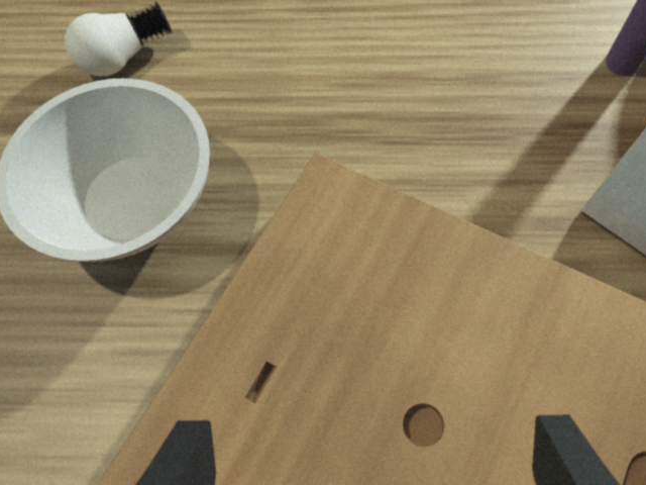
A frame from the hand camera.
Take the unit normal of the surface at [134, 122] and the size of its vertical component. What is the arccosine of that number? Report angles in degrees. 57 degrees
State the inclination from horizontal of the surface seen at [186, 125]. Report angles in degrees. 67 degrees
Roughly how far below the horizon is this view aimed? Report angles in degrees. 66 degrees
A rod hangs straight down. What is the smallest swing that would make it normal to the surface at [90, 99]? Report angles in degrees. 71 degrees
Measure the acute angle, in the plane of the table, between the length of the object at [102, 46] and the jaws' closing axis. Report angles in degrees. 30 degrees
